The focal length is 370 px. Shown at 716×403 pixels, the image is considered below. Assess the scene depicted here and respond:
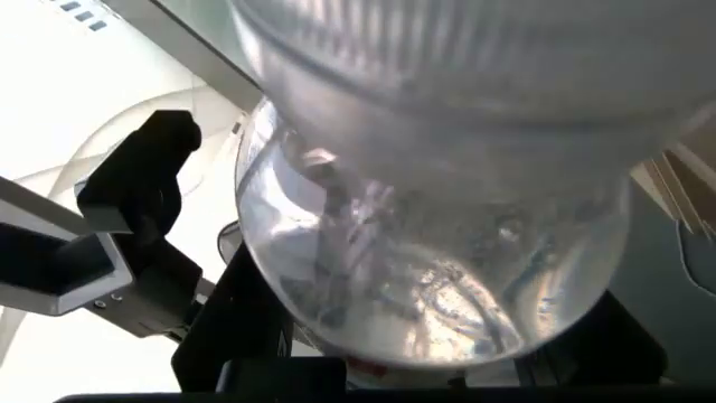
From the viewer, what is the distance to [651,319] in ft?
3.439
